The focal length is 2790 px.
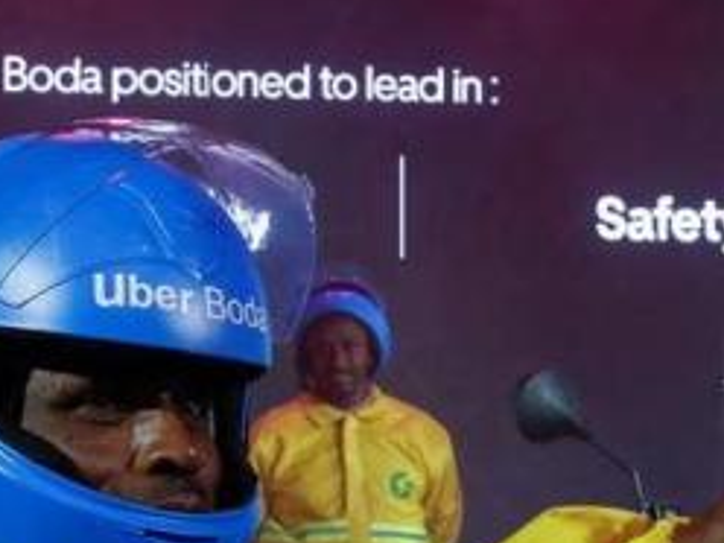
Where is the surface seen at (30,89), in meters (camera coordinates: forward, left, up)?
(8.13, 0.97, 0.53)

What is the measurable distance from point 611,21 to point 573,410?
13.6ft

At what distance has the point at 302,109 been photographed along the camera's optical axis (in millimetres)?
8329

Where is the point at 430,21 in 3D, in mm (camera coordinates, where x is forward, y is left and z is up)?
(8404, -206, 750)

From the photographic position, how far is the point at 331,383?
8111 millimetres

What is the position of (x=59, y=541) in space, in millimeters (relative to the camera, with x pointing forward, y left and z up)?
(1778, 194, -173)

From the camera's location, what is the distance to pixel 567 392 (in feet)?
14.8

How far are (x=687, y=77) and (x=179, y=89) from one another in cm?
155

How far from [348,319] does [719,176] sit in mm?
1267

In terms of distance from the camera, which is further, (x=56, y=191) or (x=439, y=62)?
(x=439, y=62)

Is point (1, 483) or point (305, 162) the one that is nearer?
point (1, 483)

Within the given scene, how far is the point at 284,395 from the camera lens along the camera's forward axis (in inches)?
330

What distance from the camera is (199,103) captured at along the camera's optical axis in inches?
325

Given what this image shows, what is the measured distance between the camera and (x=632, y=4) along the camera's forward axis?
8499 millimetres

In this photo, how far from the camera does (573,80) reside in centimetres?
847

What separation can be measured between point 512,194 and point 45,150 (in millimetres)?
6564

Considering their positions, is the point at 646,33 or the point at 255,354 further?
the point at 646,33

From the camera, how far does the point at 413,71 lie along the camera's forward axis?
840 centimetres

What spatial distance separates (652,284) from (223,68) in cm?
145

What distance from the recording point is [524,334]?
27.7ft

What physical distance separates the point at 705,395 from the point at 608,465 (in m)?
0.38
